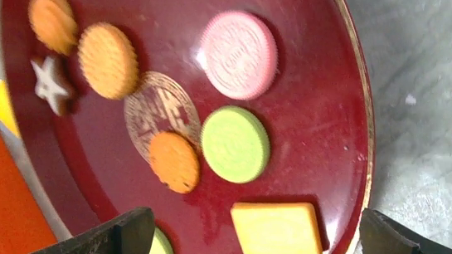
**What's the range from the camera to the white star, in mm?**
281

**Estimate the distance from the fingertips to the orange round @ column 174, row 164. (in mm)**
111

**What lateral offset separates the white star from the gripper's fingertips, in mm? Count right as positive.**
-168

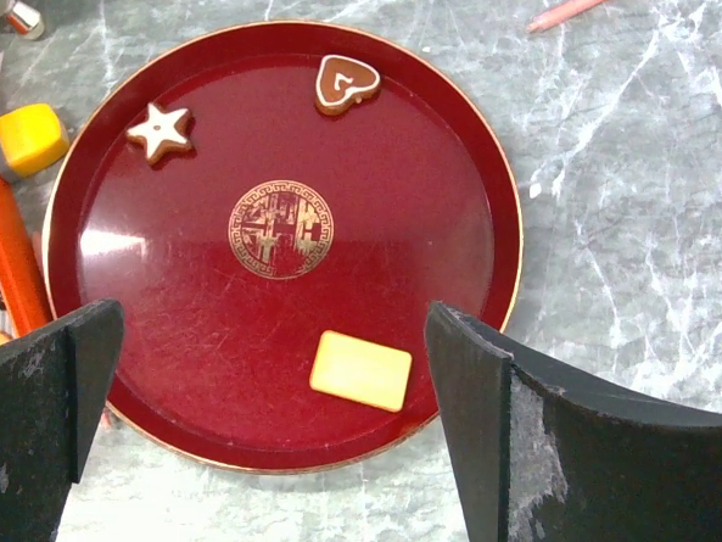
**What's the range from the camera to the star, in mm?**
370

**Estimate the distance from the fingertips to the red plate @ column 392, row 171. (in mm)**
238

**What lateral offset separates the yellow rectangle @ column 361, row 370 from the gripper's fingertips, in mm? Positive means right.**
+46

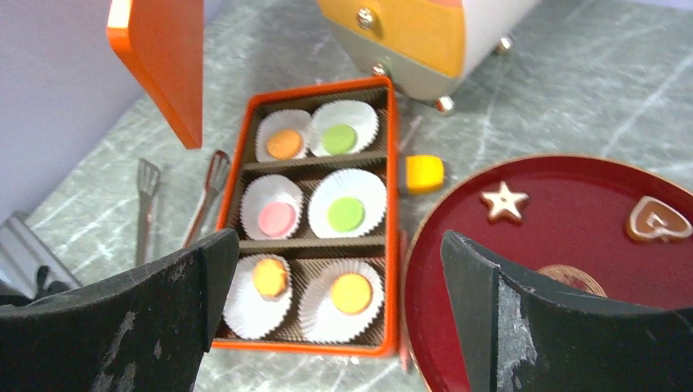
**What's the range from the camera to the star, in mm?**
379

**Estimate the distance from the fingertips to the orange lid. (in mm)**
285

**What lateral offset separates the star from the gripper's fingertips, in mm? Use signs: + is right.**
+167

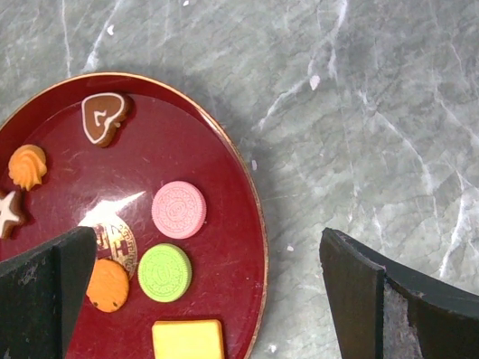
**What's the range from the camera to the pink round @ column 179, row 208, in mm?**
306

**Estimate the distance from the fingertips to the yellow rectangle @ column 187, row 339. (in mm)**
173

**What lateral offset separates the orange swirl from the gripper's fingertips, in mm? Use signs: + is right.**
-174

